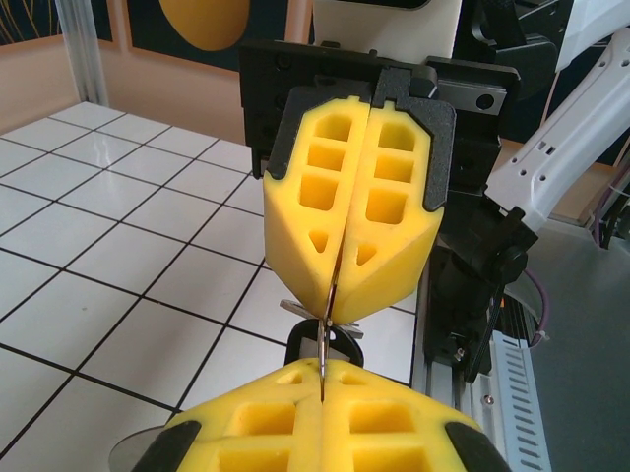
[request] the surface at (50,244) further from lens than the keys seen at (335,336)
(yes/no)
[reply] yes
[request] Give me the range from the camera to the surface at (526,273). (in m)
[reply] The camera is 0.537 meters from the surface at (526,273).
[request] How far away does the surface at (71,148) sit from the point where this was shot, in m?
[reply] 0.631 meters or so.
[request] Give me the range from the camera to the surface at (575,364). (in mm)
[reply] Depth: 442 millimeters.
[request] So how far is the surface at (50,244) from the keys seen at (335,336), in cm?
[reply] About 48.0 centimeters.
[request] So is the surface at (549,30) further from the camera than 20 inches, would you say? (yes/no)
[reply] no
